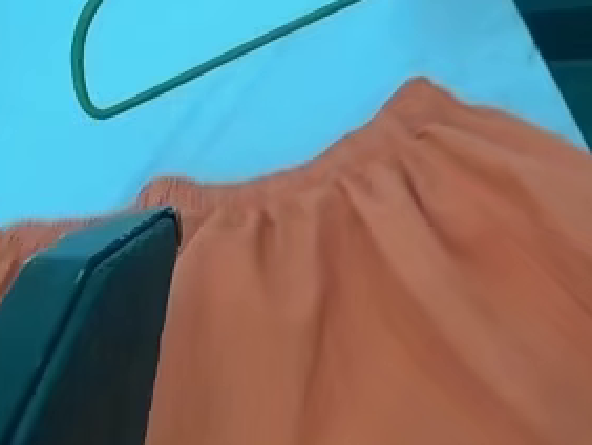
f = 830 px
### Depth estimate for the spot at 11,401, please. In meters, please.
0.067 m

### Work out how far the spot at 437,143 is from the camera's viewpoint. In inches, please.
13.3 in

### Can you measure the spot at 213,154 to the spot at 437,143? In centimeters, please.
13.4 cm

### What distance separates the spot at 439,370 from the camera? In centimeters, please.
27.4 cm

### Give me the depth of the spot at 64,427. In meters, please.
0.072 m

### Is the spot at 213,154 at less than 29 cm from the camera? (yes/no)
no

